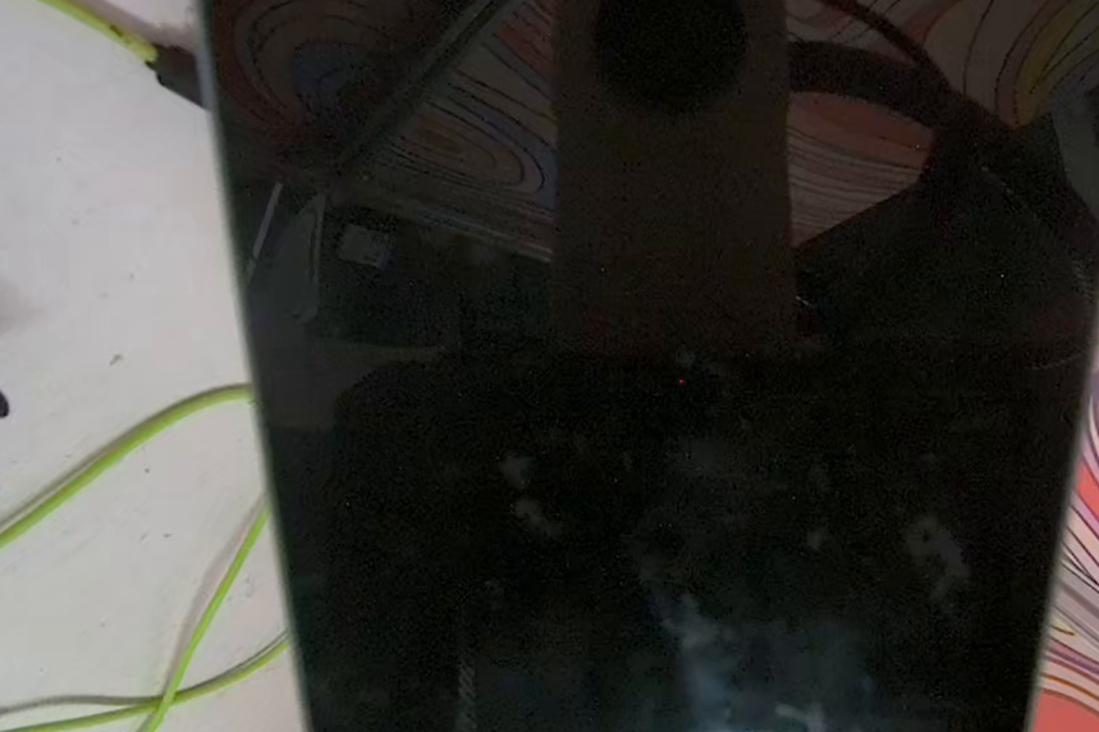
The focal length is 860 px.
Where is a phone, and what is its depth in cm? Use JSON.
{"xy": [655, 676], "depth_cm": 8.1}
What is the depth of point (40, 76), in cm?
13.6
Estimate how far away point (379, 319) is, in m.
0.071
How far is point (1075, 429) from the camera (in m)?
0.072
